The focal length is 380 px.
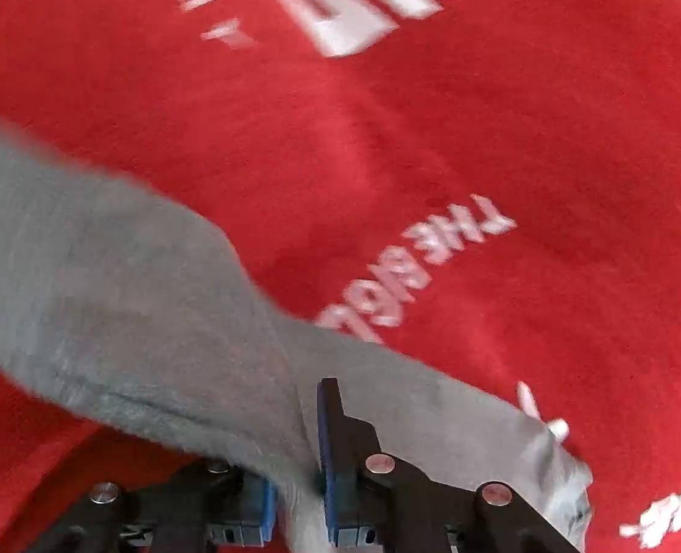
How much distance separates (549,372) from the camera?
11.54 inches

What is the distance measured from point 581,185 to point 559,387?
180 mm

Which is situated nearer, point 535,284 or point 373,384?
point 373,384

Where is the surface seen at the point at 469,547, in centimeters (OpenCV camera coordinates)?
(3.0, 5.8, 6.3)

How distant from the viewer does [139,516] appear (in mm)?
60

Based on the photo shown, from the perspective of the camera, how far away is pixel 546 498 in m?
0.280

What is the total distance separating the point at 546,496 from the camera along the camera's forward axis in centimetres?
28.1

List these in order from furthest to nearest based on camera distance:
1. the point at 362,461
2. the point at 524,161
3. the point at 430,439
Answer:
1. the point at 524,161
2. the point at 430,439
3. the point at 362,461

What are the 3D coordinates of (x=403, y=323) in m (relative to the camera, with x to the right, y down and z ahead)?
(0.041, 0.030, 0.240)

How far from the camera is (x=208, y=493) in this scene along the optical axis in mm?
71

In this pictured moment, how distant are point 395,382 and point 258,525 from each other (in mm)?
145

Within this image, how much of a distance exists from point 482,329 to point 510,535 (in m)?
0.241

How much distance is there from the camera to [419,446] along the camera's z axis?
189 millimetres

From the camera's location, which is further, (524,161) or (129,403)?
(524,161)

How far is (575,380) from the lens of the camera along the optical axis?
290 mm

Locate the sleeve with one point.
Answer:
[67,274]

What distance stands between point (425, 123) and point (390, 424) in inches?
8.43

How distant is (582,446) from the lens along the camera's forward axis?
1.042 ft
